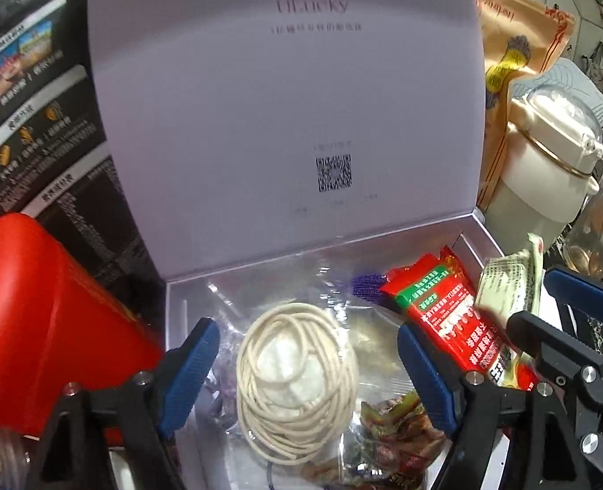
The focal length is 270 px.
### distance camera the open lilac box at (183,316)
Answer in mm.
155 millimetres, roughly.

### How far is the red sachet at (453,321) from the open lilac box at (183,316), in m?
I get 0.159 metres.

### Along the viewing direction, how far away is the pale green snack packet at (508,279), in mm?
Roughly 132 millimetres.

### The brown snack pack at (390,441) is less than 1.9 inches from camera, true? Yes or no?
no

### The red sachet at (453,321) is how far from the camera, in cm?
12.8 centimetres from the camera.

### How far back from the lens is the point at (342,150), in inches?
I'd say 5.2 inches.

